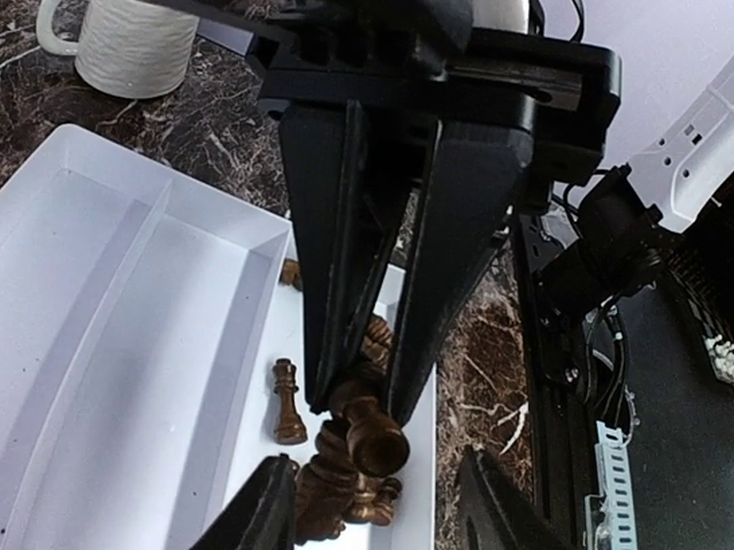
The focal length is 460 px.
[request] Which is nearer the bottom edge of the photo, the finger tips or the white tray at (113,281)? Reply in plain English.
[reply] The finger tips are nearer the bottom of the photo than the white tray at (113,281).
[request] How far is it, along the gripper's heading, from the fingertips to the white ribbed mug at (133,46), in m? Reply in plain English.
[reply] Looking down the gripper's axis, the fingertips are behind the white ribbed mug at (133,46) by 0.259 m.
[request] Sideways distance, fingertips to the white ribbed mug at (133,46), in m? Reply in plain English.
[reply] Relative to the jaws, the side-to-side position of the white ribbed mug at (133,46) is 0.176 m to the left.
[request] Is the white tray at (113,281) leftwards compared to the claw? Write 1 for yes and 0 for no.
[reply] 1
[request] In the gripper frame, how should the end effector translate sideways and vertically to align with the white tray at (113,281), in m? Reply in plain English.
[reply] The in-plane displacement from the gripper axis to the white tray at (113,281) amounts to 0.137 m to the left and 0.028 m down.
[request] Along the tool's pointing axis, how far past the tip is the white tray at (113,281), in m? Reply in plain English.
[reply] The white tray at (113,281) lies ahead of the gripper tips, along the gripper axis, by 0.126 m.
